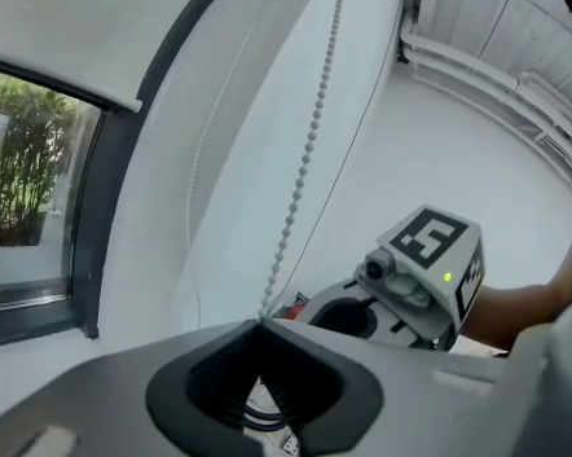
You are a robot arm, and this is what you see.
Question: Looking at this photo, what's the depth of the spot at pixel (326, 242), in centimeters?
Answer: 163.3 centimeters

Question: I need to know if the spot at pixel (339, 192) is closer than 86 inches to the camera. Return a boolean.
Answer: true

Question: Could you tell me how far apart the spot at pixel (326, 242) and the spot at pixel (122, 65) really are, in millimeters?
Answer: 1608 millimeters

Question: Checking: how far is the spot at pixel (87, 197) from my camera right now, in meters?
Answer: 0.295 meters

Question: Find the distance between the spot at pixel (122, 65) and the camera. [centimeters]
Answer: 20.1 centimeters

